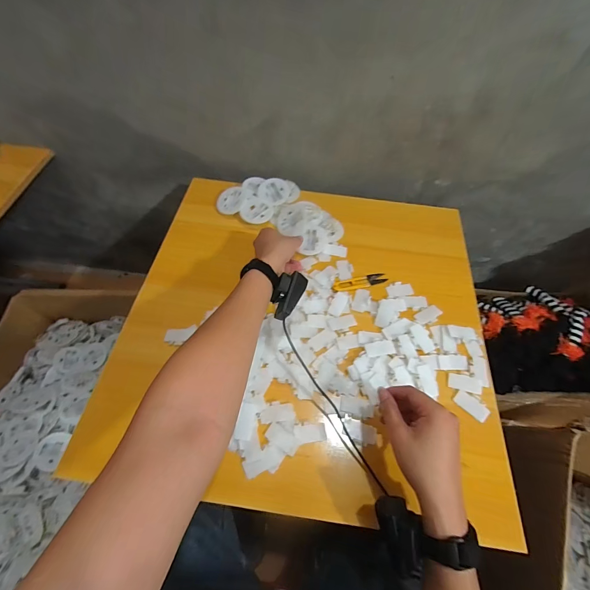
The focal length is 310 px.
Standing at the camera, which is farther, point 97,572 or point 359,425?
point 359,425

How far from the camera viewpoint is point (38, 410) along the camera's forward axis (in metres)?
0.643

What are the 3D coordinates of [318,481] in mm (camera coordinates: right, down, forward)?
(31, 243, 398)

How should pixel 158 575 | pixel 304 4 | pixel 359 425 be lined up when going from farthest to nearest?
pixel 304 4 > pixel 359 425 > pixel 158 575

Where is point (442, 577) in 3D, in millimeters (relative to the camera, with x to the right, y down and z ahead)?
(140, 268, 290)

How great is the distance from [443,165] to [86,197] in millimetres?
962

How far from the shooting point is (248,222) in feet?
2.067

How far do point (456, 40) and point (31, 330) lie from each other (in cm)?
109.5

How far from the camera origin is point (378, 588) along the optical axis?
392mm

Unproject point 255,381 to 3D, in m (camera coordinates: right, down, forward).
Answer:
(-0.059, 0.129, 0.455)

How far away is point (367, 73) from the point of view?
1.790ft

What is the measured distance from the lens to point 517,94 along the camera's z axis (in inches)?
20.72

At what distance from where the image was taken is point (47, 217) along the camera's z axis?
103.2cm

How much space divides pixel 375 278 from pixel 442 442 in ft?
1.025

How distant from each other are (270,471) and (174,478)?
22.0cm

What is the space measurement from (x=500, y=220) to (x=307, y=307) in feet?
1.915

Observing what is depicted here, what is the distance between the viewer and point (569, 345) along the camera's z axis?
671 millimetres

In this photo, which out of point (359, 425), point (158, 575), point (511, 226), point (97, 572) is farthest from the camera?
point (511, 226)

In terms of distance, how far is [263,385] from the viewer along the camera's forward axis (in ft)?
1.494

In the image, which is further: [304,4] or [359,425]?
[304,4]

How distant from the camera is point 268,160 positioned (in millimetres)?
700

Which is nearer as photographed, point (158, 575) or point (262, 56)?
point (158, 575)

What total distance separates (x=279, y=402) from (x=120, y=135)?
708 mm
